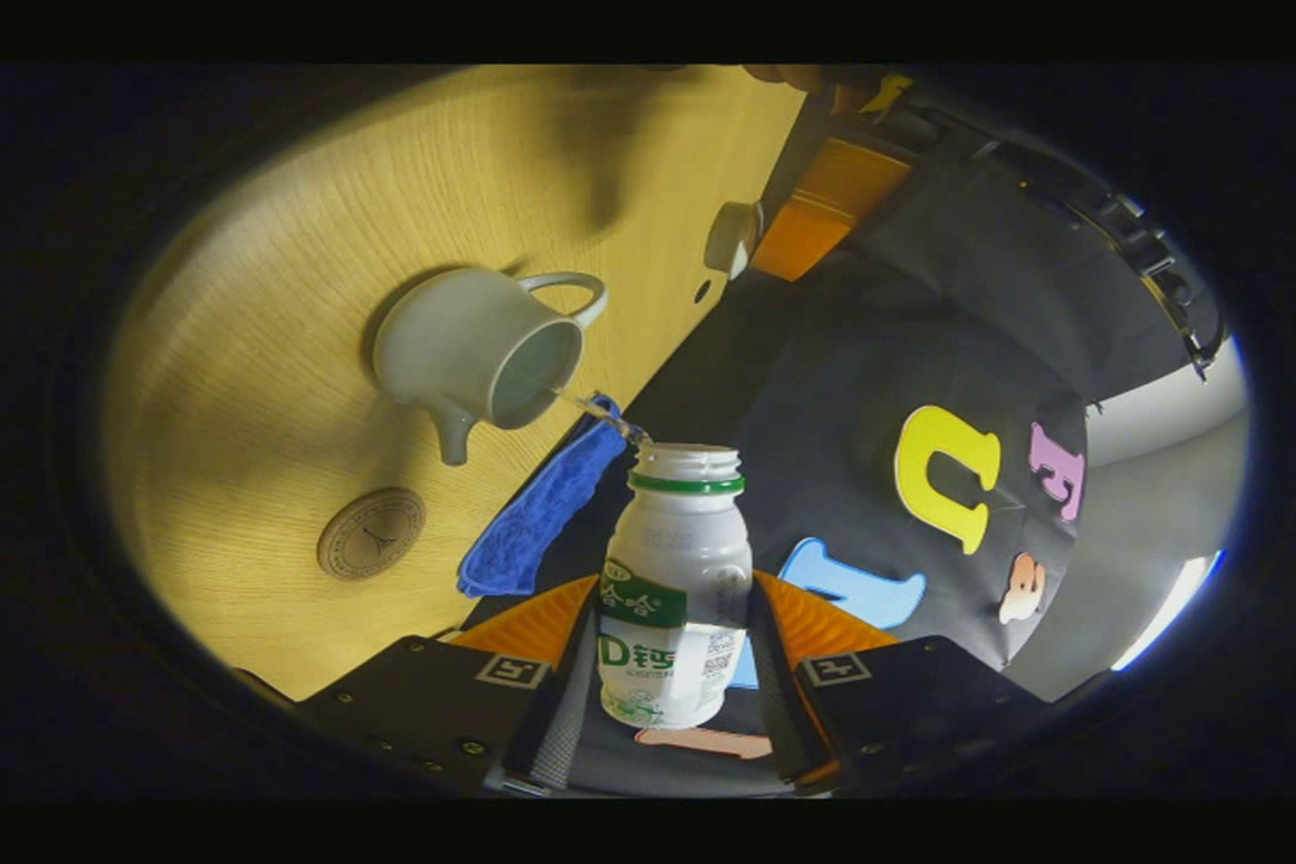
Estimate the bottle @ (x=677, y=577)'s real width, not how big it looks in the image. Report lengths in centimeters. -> I'd put it at 5.0 centimeters.
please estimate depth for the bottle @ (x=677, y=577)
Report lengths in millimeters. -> Somewhere near 117 millimeters.
